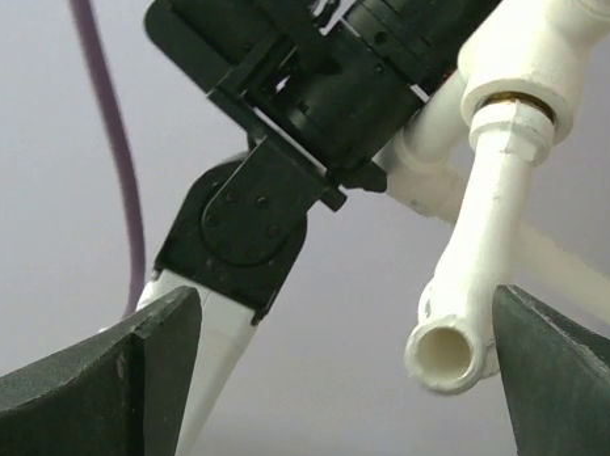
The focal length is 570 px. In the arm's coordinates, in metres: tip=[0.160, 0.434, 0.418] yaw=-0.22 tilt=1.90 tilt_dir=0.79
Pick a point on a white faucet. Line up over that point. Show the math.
White faucet: pixel (478, 260)
Where the gripper would land: (465, 369)
Gap right in the image: about 0.024 m
Gap up in the image: about 0.015 m
Image right, in the arm's axes = (cos(yaw), sin(yaw)) = (cos(-0.22), sin(-0.22)) = (0.976, -0.218)
Image up, in the arm's axes = (-sin(yaw), cos(yaw)) = (0.218, 0.976)
Move = gap right * image right + gap up * image up = 0.024 * (0.976, -0.218) + 0.015 * (0.218, 0.976) = (0.027, 0.009) m
Goal = tip + move = (0.160, 0.434) + (0.027, 0.009) = (0.187, 0.443) m
Length of the move = sqrt(0.027^2 + 0.009^2) = 0.028 m
Already lined up (within 0.02 m)? 0.028 >= 0.02, so no
